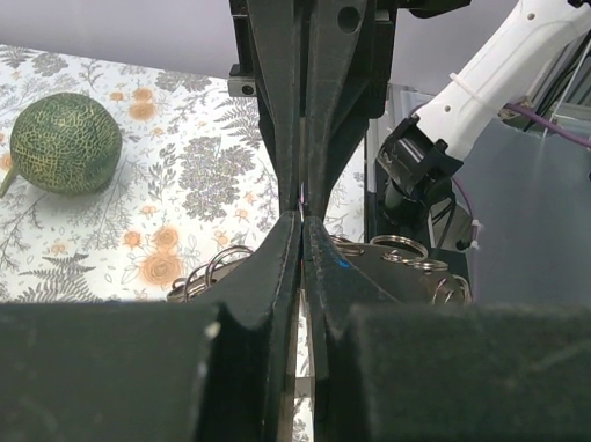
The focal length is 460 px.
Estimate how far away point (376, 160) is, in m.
0.676
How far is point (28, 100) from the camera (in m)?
0.679
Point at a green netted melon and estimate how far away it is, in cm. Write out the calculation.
Pixel: (66, 138)
Edge pixels: (58, 94), (61, 193)
Size in pixels = √((61 - 58)² + (193 - 94)²) = 99 px
Real size ≈ 11.3 cm
Distance from the camera = focal length × real size / size in pixels = 460 × 11.3 / 99 = 52.5 cm
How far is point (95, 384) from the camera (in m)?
0.030
